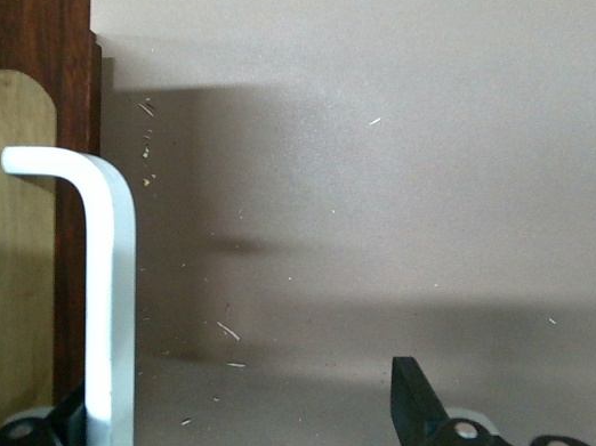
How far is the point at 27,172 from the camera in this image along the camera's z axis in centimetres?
11.5

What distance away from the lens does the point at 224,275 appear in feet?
0.885

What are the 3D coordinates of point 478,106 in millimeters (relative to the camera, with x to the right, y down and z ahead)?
(98, -63, 239)

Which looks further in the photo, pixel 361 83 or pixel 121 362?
pixel 361 83

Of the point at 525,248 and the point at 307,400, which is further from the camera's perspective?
the point at 307,400

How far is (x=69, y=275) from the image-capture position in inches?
5.50

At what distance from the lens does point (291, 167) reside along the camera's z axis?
0.849 ft

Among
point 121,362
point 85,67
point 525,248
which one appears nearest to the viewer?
point 121,362

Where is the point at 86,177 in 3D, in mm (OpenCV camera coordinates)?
(-52, -11, 108)

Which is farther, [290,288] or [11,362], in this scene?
[290,288]

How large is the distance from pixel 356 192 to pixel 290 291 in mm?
70

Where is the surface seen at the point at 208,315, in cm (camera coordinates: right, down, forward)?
(-5.5, 5.7, 27.3)

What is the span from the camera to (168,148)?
27.1cm

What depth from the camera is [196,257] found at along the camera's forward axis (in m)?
0.272

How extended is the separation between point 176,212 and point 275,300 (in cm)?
8.1

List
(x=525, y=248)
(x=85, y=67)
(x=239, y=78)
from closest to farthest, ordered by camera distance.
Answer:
(x=85, y=67), (x=525, y=248), (x=239, y=78)

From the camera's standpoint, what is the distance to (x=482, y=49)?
0.776 ft

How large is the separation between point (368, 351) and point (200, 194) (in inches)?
5.38

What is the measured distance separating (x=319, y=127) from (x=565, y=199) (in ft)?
0.454

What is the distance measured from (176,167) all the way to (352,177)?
0.352 ft

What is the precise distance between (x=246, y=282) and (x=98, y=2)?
0.197m

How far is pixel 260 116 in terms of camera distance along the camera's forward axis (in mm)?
260

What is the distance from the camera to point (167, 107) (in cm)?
26.9
